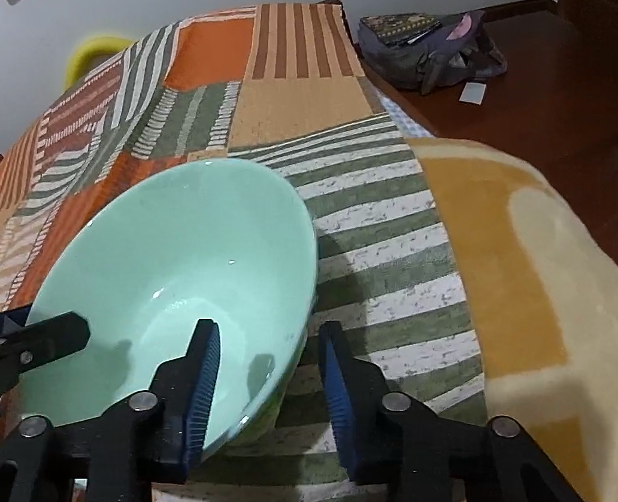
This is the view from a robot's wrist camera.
The camera is separated from the spot at x=42, y=301 by 14.8 cm.
The camera sees the spot at x=209, y=8 at a depth of 108.4 cm.
The vector from the spot at x=209, y=8 to the spot at x=249, y=398 has a length of 136.1 cm.
In this image, the depth of the spot at x=256, y=45 is roughly 44.1 cm.
